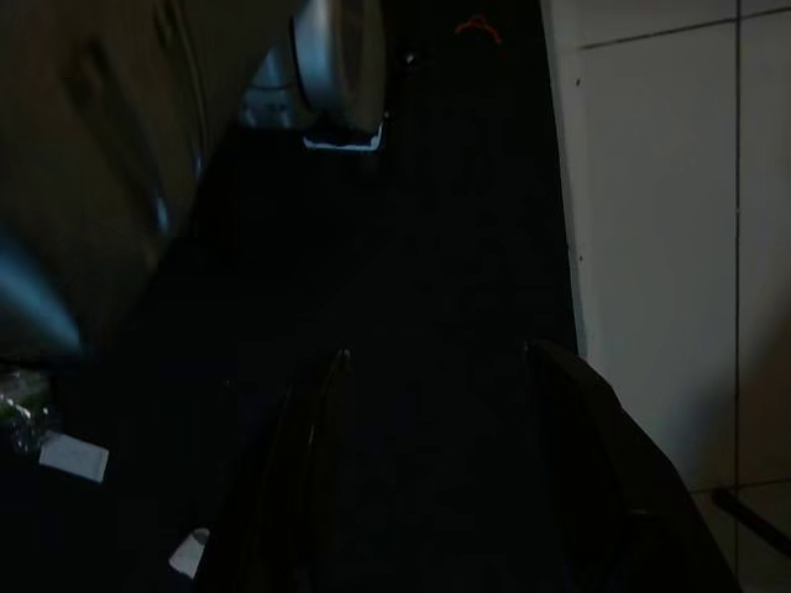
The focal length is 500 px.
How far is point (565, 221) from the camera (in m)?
0.602
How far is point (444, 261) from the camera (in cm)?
60.5
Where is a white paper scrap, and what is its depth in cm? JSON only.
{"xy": [67, 454], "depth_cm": 68.7}
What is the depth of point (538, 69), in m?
0.569
